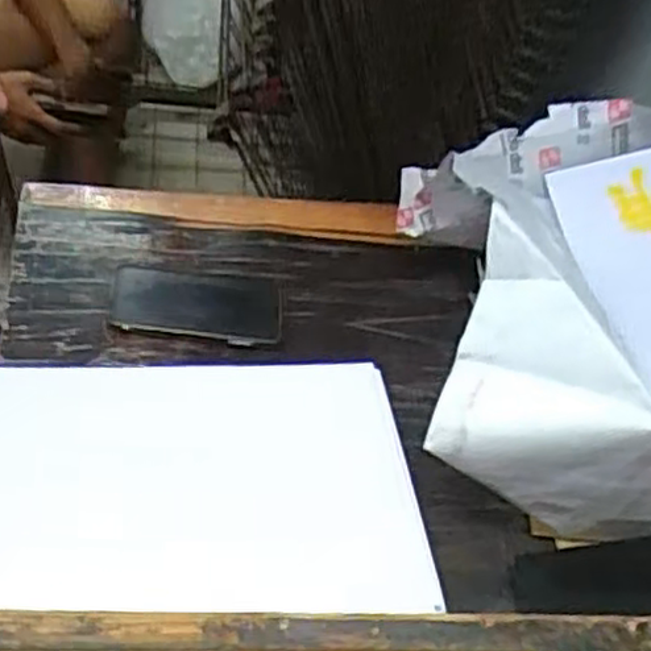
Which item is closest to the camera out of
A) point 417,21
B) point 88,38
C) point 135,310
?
point 135,310

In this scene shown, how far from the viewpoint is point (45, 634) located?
439 mm

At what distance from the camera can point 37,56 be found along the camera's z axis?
1.47m

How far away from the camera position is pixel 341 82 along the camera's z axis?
1.11 metres

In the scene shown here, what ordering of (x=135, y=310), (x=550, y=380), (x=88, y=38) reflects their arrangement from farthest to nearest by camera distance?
(x=88, y=38) → (x=135, y=310) → (x=550, y=380)

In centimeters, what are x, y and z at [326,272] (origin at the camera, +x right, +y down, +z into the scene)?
(-0.3, -5.2, 89.6)

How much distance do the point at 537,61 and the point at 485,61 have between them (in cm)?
5.6

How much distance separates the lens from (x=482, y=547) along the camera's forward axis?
719 millimetres

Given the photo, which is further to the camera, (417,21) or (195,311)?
(417,21)

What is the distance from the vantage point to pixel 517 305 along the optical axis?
25.81 inches

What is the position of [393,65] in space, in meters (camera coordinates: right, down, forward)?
(0.075, -0.309, 1.097)

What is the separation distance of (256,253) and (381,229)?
141 mm

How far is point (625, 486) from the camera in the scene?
667 millimetres

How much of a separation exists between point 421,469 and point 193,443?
197 mm

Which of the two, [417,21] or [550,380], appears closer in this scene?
[550,380]

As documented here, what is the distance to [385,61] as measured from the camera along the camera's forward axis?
3.593 ft

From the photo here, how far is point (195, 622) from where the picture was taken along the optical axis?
0.46 metres

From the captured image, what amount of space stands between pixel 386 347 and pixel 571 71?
0.45 m

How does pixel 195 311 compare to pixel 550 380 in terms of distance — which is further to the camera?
pixel 195 311

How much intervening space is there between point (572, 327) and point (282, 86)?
569 millimetres

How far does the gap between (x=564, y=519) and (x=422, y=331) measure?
0.755 ft

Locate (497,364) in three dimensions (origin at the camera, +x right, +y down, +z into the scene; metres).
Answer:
(0.122, 0.030, 0.657)

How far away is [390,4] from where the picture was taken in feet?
3.45
